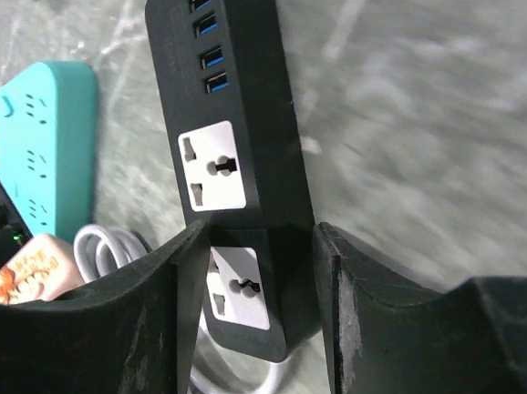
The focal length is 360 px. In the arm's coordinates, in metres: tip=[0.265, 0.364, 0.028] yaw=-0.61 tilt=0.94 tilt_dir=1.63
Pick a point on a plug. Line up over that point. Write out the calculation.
Plug: pixel (41, 271)
Where the gripper would land: (268, 225)
Error right in the picture ≈ -0.170 m
Error up in the picture ≈ -0.059 m
Picture right, in the arm's axes = (cos(yaw), sin(yaw)) = (cos(-0.61), sin(-0.61)) = (0.820, -0.573)
Picture up, in the arm's axes = (-sin(yaw), cos(yaw)) = (0.573, 0.820)
Move = error right * picture right + error up * picture up = -0.170 * (0.820, -0.573) + (-0.059) * (0.573, 0.820) = (-0.173, 0.049) m
Target = tip + move = (0.265, 0.364) + (-0.173, 0.049) = (0.092, 0.413) m
Length of the move = sqrt((-0.173)^2 + 0.049^2) = 0.180 m
Lined up already (within 0.02 m)? 0.180 >= 0.02, so no
